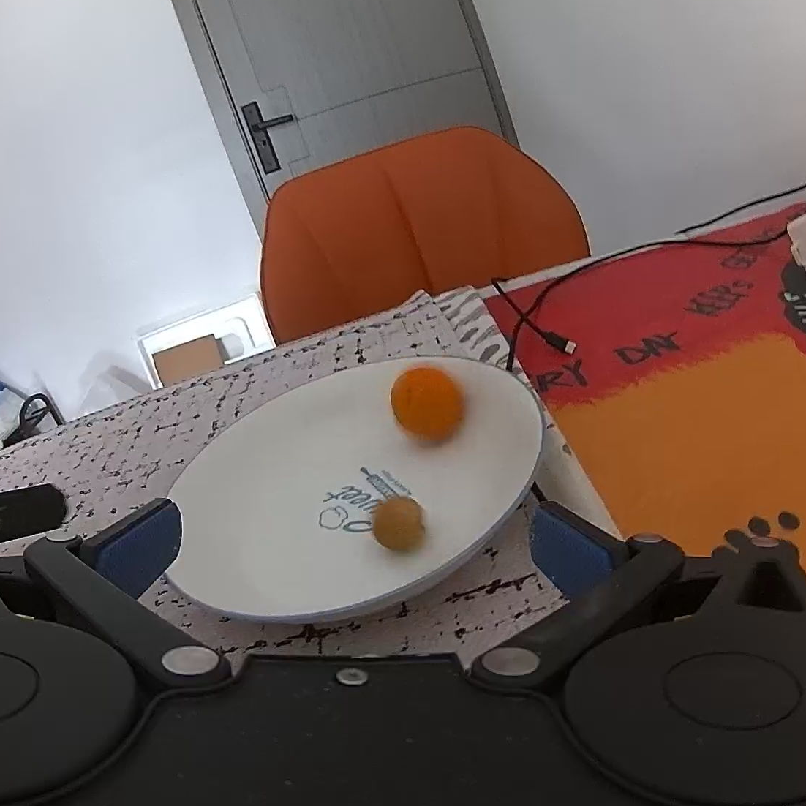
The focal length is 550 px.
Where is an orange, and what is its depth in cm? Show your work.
Position in the image: (428, 400)
Opposite edges: (394, 383), (461, 422)
Size in pixels = √((461 - 394)² + (422 - 383)²) = 78 px
Actual size ≈ 4.3 cm
Distance = focal length · actual size / size in pixels = 550 · 4.3 / 78 = 30.3 cm
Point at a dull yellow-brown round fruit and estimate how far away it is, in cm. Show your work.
Position in the image: (399, 529)
Opposite edges: (398, 497), (398, 551)
Size in pixels = 551 - 497 = 54 px
Actual size ≈ 2.4 cm
Distance = focal length · actual size / size in pixels = 550 · 2.4 / 54 = 24.4 cm
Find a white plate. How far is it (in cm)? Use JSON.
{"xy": [277, 499], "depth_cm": 30.7}
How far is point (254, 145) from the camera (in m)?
1.55
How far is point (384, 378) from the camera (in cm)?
34.3
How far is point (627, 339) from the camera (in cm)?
35.6
